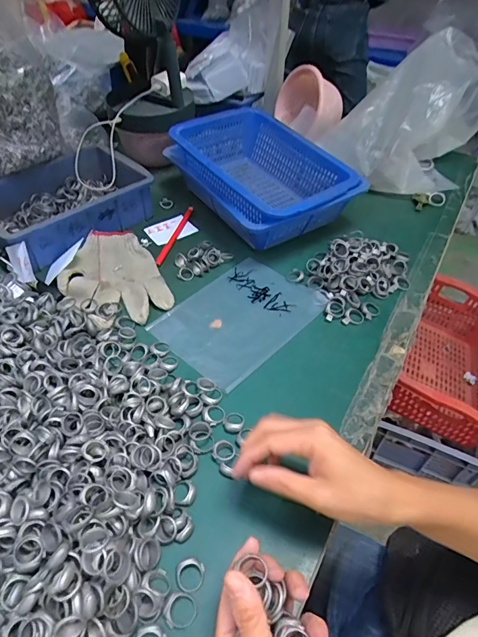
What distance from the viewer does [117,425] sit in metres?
0.412

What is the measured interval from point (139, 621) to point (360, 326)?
1.247 feet

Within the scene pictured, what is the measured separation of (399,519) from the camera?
0.296 metres

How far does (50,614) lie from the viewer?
0.961 feet

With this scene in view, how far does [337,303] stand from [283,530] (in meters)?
0.289

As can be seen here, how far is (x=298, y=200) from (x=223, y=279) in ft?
0.759

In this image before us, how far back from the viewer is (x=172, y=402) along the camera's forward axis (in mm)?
432

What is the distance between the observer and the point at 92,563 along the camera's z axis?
0.303m

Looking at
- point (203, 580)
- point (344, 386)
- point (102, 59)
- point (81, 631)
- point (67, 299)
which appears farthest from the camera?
point (102, 59)

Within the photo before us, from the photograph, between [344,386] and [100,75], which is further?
[100,75]

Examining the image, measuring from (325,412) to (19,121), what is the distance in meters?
0.617

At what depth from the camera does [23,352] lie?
470mm

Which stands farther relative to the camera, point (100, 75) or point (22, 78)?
point (100, 75)

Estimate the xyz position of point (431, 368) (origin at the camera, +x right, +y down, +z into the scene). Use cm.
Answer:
(51.1, 13.3, 107.7)

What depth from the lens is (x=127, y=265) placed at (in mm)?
603

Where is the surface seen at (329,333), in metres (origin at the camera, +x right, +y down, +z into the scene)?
(0.114, 0.019, 0.513)

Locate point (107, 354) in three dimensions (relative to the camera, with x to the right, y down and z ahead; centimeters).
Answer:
(-15.7, 4.3, 48.7)

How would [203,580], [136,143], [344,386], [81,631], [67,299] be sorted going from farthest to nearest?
[136,143] → [67,299] → [344,386] → [203,580] → [81,631]

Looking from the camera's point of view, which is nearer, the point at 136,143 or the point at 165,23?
the point at 165,23

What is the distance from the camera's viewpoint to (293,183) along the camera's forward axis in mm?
716

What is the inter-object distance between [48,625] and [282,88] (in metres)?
1.023

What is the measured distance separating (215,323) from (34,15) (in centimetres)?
93.8

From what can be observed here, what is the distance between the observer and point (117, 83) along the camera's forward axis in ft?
3.216
